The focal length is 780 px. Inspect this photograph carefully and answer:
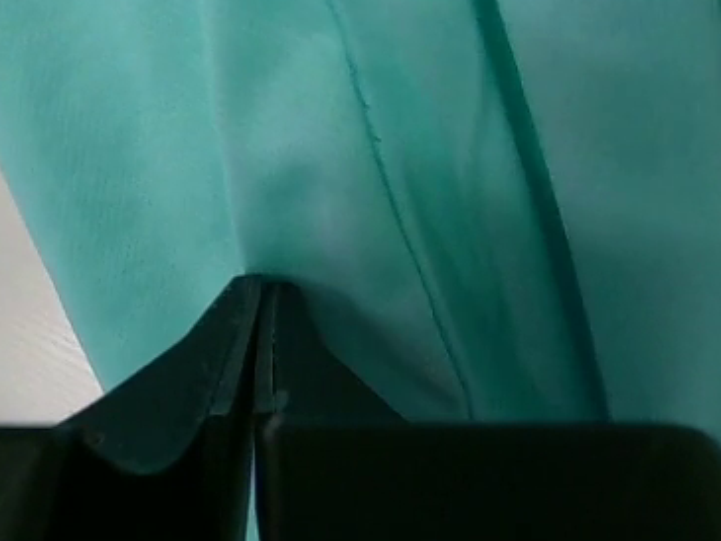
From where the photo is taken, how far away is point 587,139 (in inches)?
4.18

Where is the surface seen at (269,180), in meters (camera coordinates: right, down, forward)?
(-0.016, -0.016, 0.134)

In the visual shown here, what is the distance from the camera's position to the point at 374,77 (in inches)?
4.67

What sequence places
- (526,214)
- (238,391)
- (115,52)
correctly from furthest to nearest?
(115,52) → (526,214) → (238,391)

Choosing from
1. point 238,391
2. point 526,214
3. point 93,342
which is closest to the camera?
point 238,391

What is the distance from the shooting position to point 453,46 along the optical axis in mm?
111

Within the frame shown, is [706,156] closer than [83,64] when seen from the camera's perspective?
Yes

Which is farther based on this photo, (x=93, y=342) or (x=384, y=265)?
(x=93, y=342)

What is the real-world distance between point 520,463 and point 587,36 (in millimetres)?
77

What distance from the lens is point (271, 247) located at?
0.14 meters

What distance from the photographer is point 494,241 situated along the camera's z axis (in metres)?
0.12

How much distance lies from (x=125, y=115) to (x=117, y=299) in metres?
0.04

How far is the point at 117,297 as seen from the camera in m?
0.17

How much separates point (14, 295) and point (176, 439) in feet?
0.47

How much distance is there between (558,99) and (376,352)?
5.7 centimetres

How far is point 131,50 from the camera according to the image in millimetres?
138

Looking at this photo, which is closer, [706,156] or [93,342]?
[706,156]

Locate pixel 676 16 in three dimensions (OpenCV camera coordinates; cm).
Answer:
(3.8, -3.1, 9.4)

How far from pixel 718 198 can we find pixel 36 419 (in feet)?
0.66

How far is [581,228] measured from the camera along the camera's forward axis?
0.11 metres

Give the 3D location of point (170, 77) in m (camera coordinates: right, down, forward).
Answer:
(-0.034, -0.035, 0.136)

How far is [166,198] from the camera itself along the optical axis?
0.15 metres
